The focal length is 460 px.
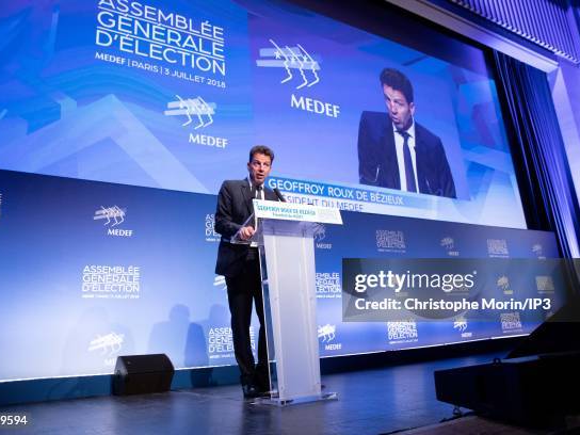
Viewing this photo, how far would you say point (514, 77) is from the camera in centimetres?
701

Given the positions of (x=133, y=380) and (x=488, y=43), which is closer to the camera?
(x=133, y=380)

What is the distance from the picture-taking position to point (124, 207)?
129 inches

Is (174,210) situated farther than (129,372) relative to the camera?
Yes

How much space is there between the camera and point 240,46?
4221 mm

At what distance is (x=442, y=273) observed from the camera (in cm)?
496

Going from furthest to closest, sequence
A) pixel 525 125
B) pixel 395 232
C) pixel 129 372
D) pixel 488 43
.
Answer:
pixel 525 125 → pixel 488 43 → pixel 395 232 → pixel 129 372

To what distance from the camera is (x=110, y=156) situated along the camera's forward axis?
3.36 metres

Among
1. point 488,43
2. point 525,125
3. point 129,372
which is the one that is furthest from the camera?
point 525,125

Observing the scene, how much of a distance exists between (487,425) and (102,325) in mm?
2386

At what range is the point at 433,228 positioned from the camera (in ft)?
16.4

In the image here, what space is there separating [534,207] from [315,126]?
3.91 metres

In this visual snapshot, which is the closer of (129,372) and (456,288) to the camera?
(129,372)

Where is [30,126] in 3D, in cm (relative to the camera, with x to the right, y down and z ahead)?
(-176, -62, 310)

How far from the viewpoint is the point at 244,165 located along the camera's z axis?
394 centimetres

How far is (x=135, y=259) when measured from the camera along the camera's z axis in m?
3.28

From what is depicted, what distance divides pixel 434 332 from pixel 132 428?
3.61 metres

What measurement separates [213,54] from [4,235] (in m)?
2.23

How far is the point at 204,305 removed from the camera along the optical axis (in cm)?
350

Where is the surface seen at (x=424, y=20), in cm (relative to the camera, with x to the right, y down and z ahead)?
(181, -264, 620)

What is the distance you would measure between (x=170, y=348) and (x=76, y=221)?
110 centimetres

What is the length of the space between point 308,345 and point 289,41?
10.9 ft

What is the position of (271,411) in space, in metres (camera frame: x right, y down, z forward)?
(-0.08, 0.87, 2.06)
